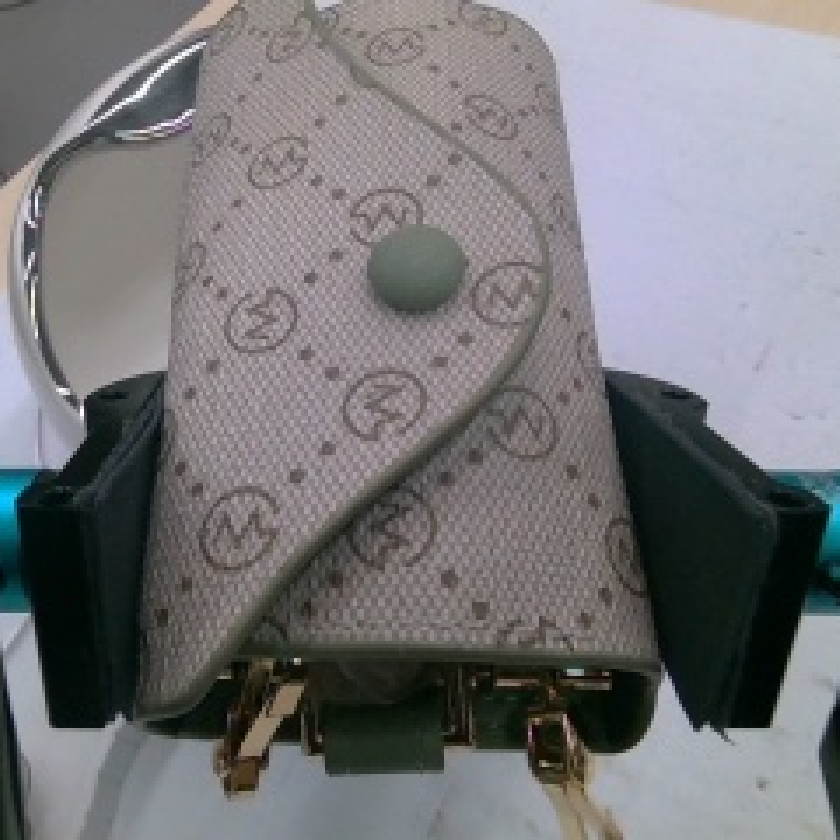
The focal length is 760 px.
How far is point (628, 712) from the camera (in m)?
0.075
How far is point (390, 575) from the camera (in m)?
0.067
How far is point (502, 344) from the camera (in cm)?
7.2
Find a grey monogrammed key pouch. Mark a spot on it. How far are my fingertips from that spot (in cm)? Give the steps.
Where the fingertips would meet: at (383, 470), depth: about 11.4 cm
Grey monogrammed key pouch: at (393, 523), depth: about 6.9 cm
Forward = object depth - fingertip depth = 6.9 - 11.4 = -4.5 cm
Right of the fingertips: about -0.3 cm
Down from the fingertips: about 0.2 cm
Straight-line distance = sqrt(forward^2 + right^2 + down^2) = sqrt((-4.5)^2 + (-0.3)^2 + 0.2^2) = 4.5 cm
